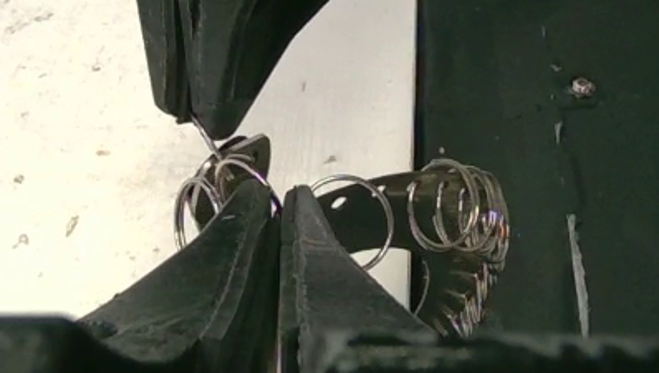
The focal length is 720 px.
which one is more distant the point at x=507, y=12 or the point at x=240, y=227 point at x=507, y=12
which one is more distant the point at x=164, y=12 or the point at x=156, y=259 point at x=156, y=259
which one is more distant the point at x=300, y=126 or the point at x=606, y=274 point at x=300, y=126
Depth to the point at x=48, y=272, please. Use mm. Just the number. 321
Tell me how far it is between the point at x=240, y=227 and the point at x=48, y=272. Use mm. Just the number. 237
How far off is the point at x=164, y=12 from the point at x=156, y=259? Use mm. Just the number. 203
